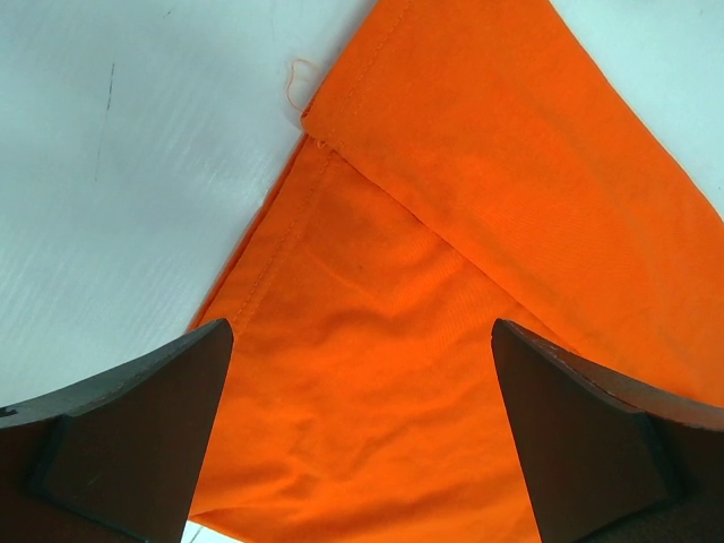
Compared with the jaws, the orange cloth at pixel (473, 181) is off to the right.
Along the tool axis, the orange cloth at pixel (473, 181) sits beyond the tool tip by 4 inches.
